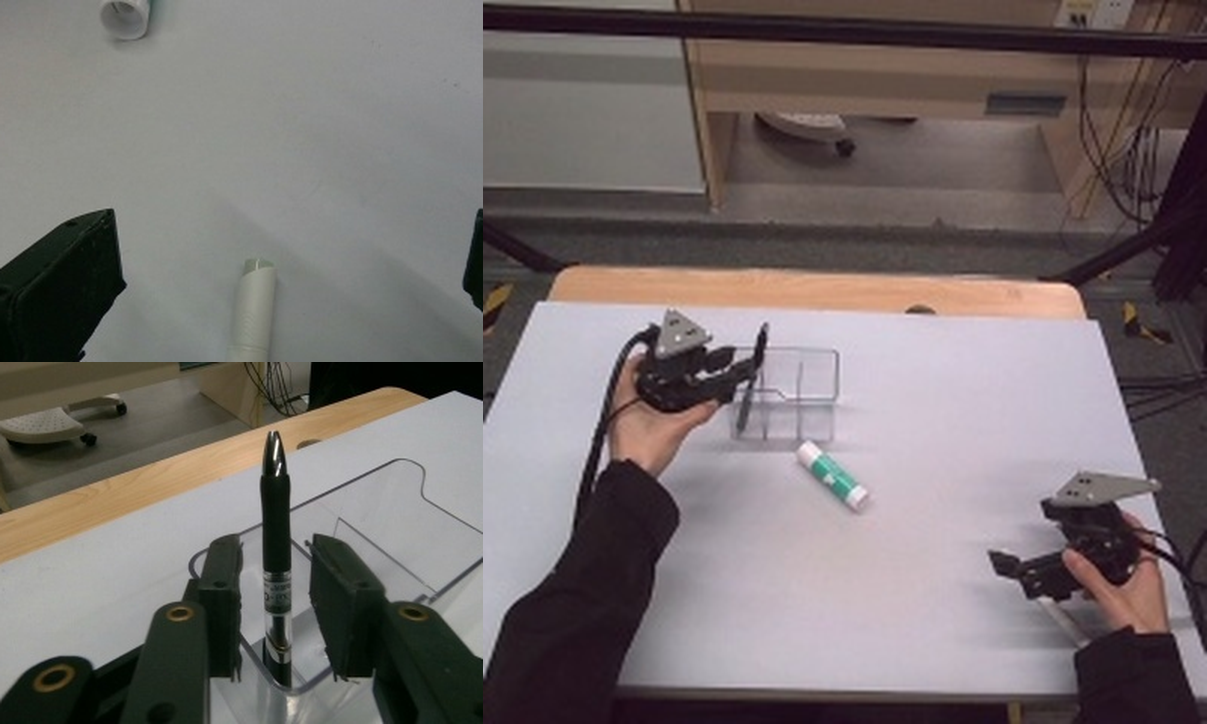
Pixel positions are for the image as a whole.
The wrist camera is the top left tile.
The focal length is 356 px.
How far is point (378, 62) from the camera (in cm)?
17.2
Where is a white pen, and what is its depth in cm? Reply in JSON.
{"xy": [255, 325], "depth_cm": 11.3}
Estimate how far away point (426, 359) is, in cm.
10.8
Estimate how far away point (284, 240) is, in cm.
13.3
